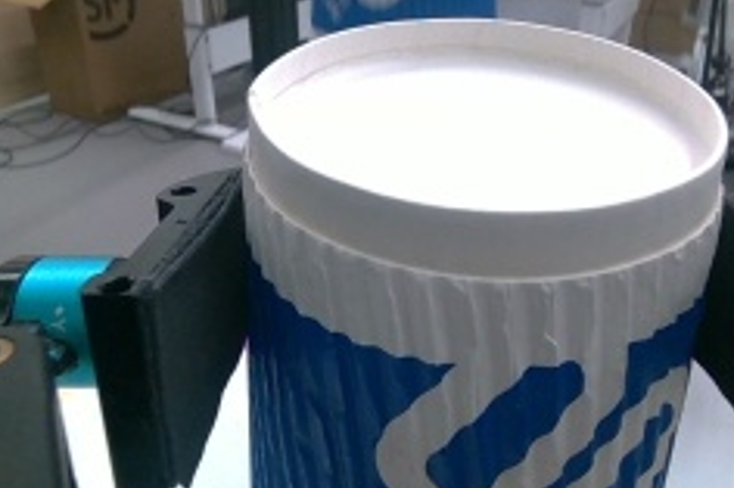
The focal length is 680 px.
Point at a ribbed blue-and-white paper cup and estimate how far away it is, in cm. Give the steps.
Position in the image: (486, 153)
Edges: (253, 299), (698, 299)
Size in the image = 698 − 253 = 445 px
Real size ≈ 5.4 cm
Depth = focal length × real size ÷ size in the image = 680 × 5.4 ÷ 445 = 8.3 cm
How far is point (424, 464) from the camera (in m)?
0.077
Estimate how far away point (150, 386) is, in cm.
7.3
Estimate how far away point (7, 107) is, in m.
2.603
